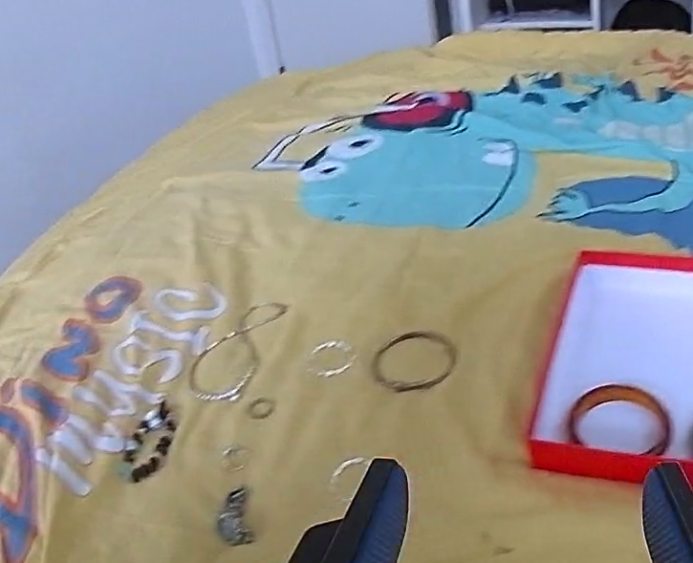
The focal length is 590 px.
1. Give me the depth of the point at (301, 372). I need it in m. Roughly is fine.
0.52 m
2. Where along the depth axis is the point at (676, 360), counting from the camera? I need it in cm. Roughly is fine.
40 cm
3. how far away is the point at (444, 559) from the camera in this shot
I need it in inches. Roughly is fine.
13 in
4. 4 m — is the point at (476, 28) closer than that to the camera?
yes
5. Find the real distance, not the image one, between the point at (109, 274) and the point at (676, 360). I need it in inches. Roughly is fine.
28 in
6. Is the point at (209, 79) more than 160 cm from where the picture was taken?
yes
